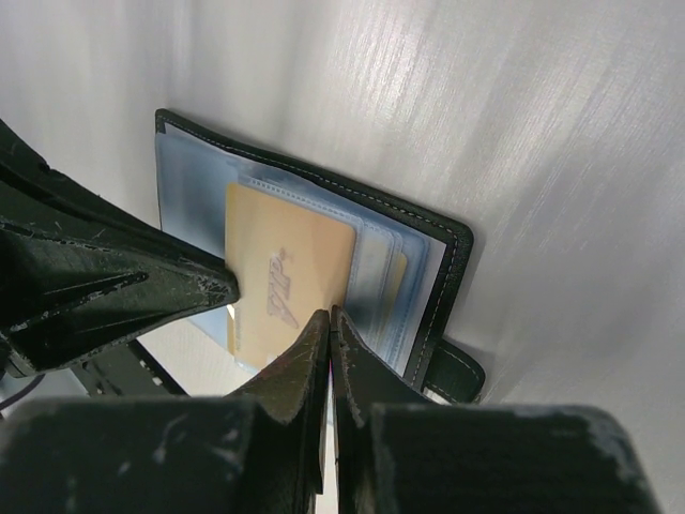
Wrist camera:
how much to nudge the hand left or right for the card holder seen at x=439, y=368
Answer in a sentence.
In the left-right direction, the card holder seen at x=439, y=368 is displaced from the claw by 3.6 cm right.
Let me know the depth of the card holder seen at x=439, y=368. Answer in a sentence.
From the viewpoint of this photo, the card holder seen at x=439, y=368 is 14.1 cm away.
